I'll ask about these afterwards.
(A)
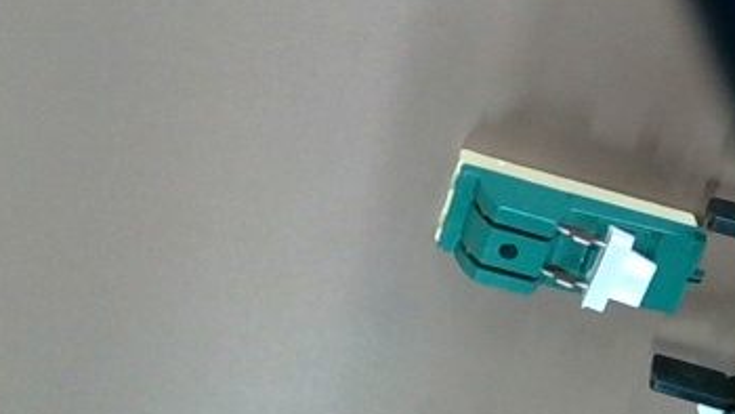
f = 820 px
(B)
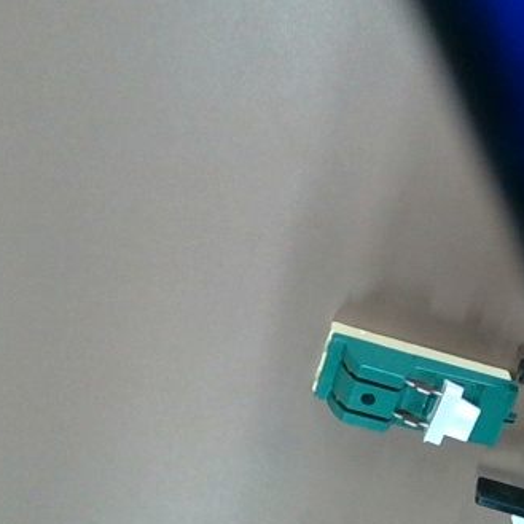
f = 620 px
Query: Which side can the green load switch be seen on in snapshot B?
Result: right
